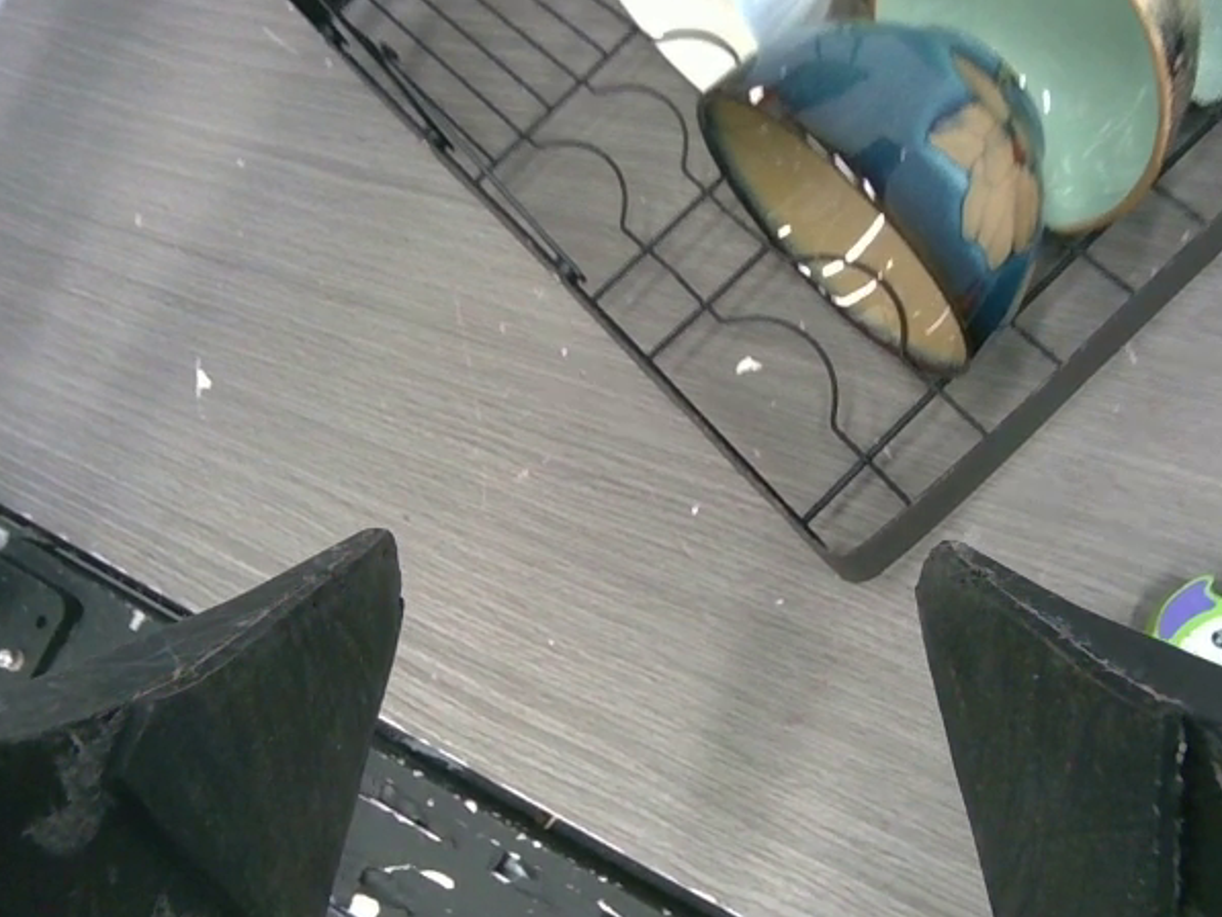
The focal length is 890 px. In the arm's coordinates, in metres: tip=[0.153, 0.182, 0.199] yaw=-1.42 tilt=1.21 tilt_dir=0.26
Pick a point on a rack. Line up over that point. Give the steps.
Rack: pixel (490, 37)
Spot straight below the gripper: (817, 661)
Gap right in the picture ≈ -0.147 m
Gap up in the picture ≈ 0.315 m
Picture right, in the arm's axes = (cos(yaw), sin(yaw)) = (cos(-1.42), sin(-1.42)) = (0.150, -0.989)
Picture up, in the arm's axes = (-sin(yaw), cos(yaw)) = (0.989, 0.150)
Move = gap right × picture right + gap up × picture up = -0.147 × (0.150, -0.989) + 0.315 × (0.989, 0.150) = (0.289, 0.193) m
Goal = tip + move = (0.153, 0.182) + (0.289, 0.193) = (0.442, 0.375) m
Length of the move = √(0.289² + 0.193²) = 0.348 m
Lined up before moving (within 0.02 m)? 0.348 ≥ 0.02, so no
